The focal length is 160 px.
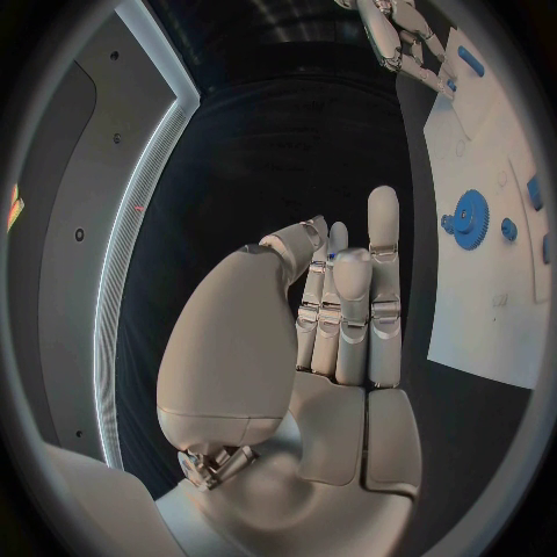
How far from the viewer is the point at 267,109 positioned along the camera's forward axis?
2.487 ft

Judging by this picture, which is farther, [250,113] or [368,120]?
[250,113]

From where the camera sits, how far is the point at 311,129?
645 mm

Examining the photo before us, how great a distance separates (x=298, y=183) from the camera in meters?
0.616

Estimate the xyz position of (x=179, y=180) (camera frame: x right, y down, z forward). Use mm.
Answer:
(-716, -561, 897)

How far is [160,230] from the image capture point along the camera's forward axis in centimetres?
86.8

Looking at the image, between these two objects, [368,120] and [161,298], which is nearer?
[368,120]

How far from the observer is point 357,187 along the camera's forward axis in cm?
54.0

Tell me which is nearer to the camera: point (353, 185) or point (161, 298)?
point (353, 185)

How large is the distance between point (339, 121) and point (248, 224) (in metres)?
0.621

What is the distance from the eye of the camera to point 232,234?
67.5 cm

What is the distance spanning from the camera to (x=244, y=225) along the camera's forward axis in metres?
0.663

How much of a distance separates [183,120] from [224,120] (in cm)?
62.9

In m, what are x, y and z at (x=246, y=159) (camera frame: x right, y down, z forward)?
(-0.180, -0.503, 0.727)

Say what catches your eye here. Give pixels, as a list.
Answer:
- gear (469, 219)
- board (487, 315)

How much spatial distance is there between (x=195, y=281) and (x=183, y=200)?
464mm

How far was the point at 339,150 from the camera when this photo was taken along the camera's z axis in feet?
1.925

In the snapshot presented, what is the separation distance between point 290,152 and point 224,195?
366 millimetres
